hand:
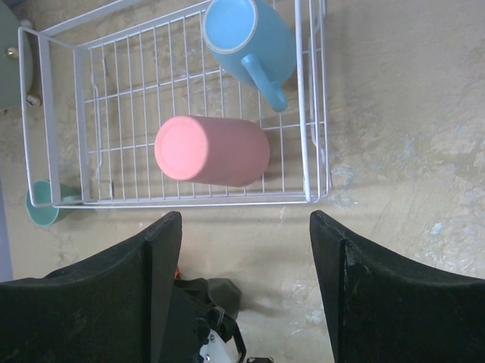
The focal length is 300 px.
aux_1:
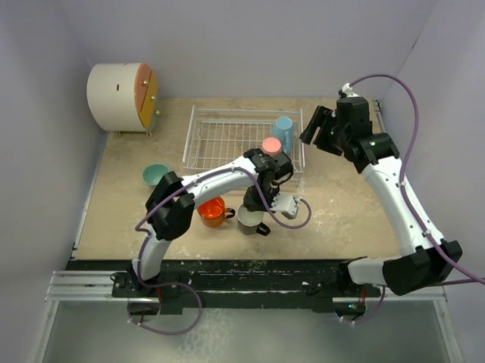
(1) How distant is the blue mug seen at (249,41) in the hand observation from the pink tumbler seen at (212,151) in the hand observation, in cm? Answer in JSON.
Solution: {"value_cm": 10.6}
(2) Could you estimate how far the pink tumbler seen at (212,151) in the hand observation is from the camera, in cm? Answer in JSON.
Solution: {"value_cm": 27.7}
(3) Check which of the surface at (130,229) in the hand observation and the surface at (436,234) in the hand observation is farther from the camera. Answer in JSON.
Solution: {"value": "surface at (130,229) in the hand observation"}
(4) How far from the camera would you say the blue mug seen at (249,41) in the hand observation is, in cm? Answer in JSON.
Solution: {"value_cm": 26.8}
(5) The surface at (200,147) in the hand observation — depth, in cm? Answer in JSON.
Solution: {"value_cm": 27.0}
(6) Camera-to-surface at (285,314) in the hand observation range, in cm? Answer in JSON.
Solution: {"value_cm": 42.9}
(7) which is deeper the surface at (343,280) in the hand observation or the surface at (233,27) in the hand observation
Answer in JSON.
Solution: {"value": "surface at (233,27) in the hand observation"}
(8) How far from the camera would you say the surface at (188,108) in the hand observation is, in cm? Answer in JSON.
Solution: {"value_cm": 46.8}
